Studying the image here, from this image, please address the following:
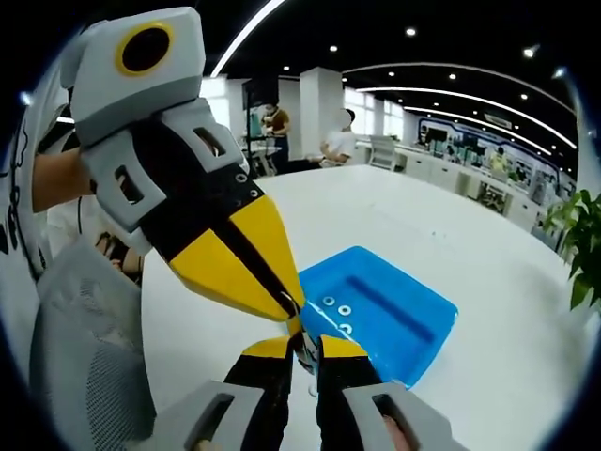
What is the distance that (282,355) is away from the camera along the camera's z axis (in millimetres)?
77

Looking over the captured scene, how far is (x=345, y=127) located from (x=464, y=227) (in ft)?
6.608

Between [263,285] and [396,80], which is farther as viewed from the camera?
[396,80]

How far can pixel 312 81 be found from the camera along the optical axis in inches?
105.80

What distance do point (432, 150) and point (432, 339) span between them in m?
4.756

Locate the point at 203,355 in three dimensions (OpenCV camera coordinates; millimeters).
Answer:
(-115, 136, 176)

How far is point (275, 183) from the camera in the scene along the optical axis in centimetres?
72.7

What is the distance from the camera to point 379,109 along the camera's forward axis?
4186 mm

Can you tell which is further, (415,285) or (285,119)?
(285,119)

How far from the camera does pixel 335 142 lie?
197.4 centimetres

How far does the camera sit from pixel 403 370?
0.154 metres

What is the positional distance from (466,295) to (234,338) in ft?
1.162

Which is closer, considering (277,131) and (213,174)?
(213,174)

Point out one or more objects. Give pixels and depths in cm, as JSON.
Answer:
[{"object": "blue container", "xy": [384, 316], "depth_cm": 22.3}]

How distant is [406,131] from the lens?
457.5cm

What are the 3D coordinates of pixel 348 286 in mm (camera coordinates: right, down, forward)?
(64, 69, 271)

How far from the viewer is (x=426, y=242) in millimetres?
372

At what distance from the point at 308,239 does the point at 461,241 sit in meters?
0.381
